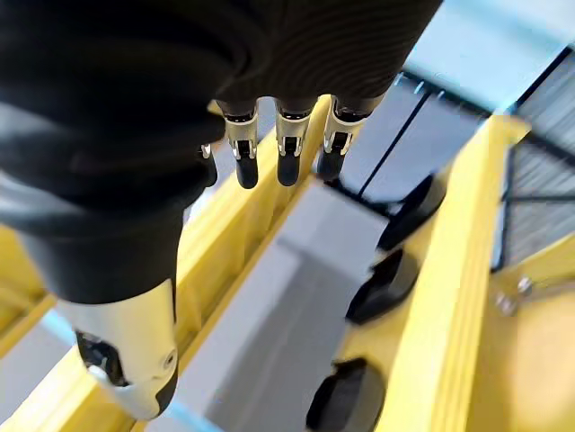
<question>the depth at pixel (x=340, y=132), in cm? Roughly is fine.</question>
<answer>About 15cm.</answer>
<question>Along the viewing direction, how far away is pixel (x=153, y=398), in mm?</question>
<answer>91mm or so.</answer>
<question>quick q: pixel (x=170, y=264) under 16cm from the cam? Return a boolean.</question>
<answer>true</answer>
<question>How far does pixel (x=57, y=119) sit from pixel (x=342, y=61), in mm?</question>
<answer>Just about 64mm.</answer>
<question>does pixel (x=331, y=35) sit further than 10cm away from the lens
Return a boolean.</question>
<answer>false</answer>
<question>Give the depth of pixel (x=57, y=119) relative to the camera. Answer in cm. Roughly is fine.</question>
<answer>Close to 4cm.</answer>
